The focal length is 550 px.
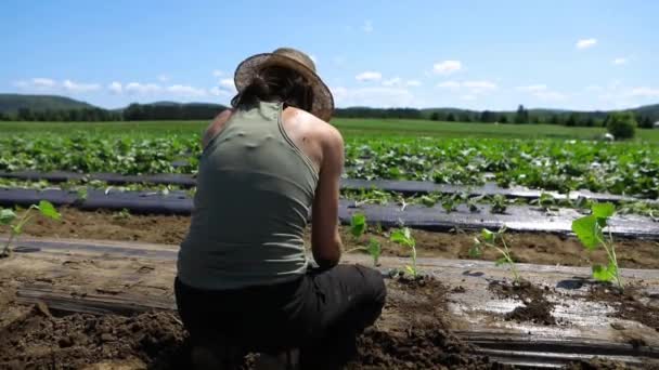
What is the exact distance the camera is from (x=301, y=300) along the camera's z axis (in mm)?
1931

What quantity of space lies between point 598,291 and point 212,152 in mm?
2041

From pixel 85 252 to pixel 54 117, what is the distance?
4573cm

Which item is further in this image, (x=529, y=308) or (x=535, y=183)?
(x=535, y=183)

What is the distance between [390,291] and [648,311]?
1170 millimetres

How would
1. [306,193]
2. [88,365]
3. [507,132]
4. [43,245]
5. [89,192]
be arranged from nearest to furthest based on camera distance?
1. [306,193]
2. [88,365]
3. [43,245]
4. [89,192]
5. [507,132]

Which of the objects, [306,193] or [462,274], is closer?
[306,193]

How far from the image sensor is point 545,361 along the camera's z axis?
89.4 inches

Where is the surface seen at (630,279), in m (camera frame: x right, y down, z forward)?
(1.64, 0.52, 3.02)

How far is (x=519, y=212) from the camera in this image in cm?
518

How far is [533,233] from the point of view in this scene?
481 cm

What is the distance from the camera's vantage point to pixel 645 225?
15.6 ft

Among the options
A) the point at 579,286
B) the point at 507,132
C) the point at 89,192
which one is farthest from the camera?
the point at 507,132

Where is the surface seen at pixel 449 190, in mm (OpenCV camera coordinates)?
(1380, 69, 6379)

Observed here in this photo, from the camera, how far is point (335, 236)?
2145 mm

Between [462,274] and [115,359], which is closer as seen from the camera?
[115,359]

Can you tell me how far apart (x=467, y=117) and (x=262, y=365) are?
52030mm

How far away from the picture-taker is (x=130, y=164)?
26.6 ft

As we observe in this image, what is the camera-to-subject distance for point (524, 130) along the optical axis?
120 feet

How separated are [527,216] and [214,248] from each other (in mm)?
3879

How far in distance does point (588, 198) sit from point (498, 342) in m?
3.94

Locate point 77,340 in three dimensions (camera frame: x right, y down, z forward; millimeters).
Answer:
(-1120, 691, 2461)

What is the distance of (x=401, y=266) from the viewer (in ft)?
10.4
